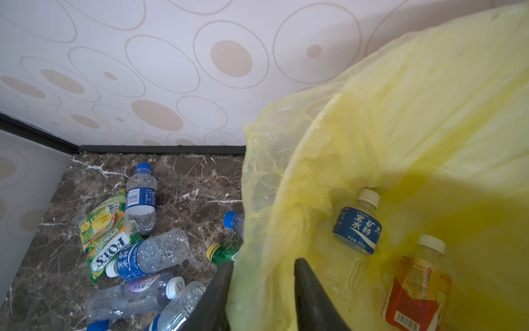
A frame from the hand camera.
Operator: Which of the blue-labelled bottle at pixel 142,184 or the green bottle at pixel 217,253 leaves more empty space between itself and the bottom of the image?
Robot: the blue-labelled bottle
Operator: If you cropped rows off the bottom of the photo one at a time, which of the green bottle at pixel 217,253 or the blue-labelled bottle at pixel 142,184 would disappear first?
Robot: the green bottle
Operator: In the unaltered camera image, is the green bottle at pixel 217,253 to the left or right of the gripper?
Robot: left
